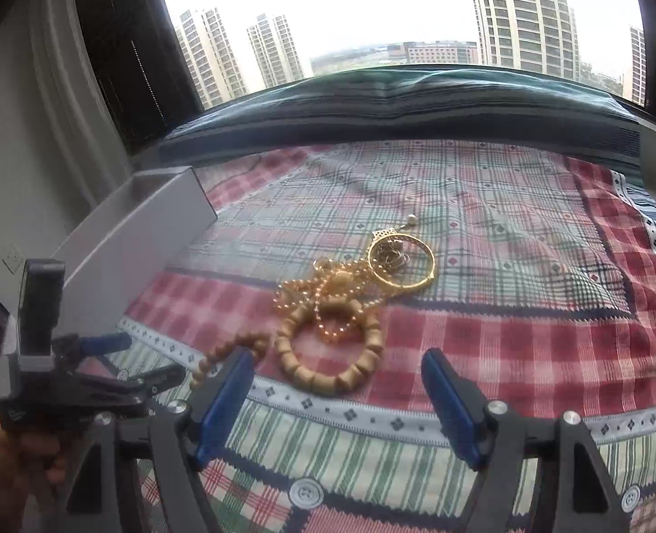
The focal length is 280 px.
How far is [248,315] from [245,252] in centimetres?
9.9

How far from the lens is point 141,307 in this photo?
0.310 meters

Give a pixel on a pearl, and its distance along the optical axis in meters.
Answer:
(411,220), 0.288 meters

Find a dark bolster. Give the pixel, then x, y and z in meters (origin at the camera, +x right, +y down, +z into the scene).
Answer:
(409, 96), at (0.132, -0.281, 0.386)

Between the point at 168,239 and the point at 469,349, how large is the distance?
38.6 cm

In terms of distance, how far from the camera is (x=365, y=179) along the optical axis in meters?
0.363

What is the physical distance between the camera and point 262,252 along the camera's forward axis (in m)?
0.318

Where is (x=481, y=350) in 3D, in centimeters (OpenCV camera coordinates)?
(11.0, 6.0, 17.2)

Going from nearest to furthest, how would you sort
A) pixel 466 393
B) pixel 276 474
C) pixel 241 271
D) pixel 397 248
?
pixel 466 393
pixel 276 474
pixel 397 248
pixel 241 271

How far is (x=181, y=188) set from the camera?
348 millimetres

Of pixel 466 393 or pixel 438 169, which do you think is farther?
pixel 438 169

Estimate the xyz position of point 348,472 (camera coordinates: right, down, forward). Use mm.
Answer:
(12, 127, 138)

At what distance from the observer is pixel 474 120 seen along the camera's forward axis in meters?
0.363

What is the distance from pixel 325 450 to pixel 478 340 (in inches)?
5.22

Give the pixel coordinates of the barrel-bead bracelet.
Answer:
(328, 351)

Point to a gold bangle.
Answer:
(402,262)

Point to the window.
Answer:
[341, 14]

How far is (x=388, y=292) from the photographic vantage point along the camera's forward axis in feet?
0.751

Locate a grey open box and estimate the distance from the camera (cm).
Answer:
(137, 242), 31.1 cm

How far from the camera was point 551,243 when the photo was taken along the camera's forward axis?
21.5 cm

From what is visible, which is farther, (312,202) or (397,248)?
(312,202)

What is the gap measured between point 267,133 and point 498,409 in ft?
1.948

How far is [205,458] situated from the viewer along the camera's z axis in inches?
2.40
